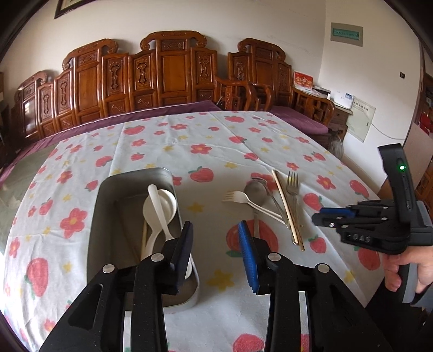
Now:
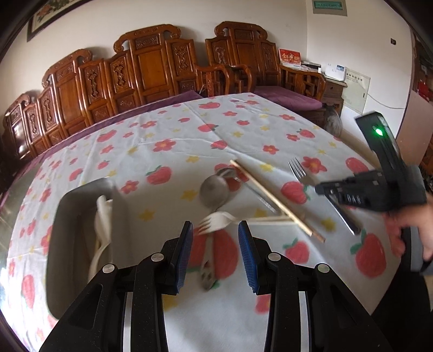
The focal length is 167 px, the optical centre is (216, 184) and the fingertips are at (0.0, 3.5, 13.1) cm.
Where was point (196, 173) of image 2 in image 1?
[236, 177]
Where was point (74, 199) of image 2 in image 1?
[115, 185]
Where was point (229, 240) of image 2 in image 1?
[273, 234]
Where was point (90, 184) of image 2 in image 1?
[138, 172]
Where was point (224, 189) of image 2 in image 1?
[265, 193]
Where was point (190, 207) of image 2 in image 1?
[236, 205]
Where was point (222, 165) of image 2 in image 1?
[257, 174]
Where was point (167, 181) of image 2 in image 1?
[211, 181]
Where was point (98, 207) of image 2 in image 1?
[149, 194]
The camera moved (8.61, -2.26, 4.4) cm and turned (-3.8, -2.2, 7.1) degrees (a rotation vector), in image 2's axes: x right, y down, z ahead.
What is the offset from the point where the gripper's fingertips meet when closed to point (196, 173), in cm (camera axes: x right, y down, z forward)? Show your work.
Same point in image 1: (236, 177)
Lens distortion: small
Without the rotation = (236, 177) rotated by (3.8, 2.2, -7.1) degrees = (241, 163)
Disparity in x = 241 − 196 = 45 px
Pixels from centre = 241 − 216 = 25 px
Depth = (focal length × move right − pixels from centre × move ahead) ÷ disparity = (167 × 8.61 − 25 × 4.4) ÷ 45 = (1437.87 − 110) ÷ 45 = 1327.87 ÷ 45 = 29.5 cm
Right of the camera = (x − centre x) × depth ÷ focal length = (196 − 216) × 29.5 ÷ 167 = -3.5 cm
Down from the camera = (y − centre y) × depth ÷ focal length = (173 − 184) × 29.5 ÷ 167 = -1.9 cm
From the fingertips = (right, down, depth) − fingertips = (-3.5, -1.9, 29.5) − (0.0, 3.5, 13.1) = (-3.5, -5.4, 16.4) cm
Is that point where the fingertips would close? no
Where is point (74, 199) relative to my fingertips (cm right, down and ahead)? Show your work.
Same point in image 1: (115, 185)
Lens distortion: too large to triangulate
Depth ≈ 20.8 cm
Right of the camera ≈ -24.2 cm
Down from the camera ≈ 2.7 cm
From the fingertips = (right, down, depth) − fingertips = (-24.2, 2.7, 20.8) − (0.0, 3.5, 13.1) = (-24.2, -0.8, 7.7) cm
Is that point where the fingertips would close? no
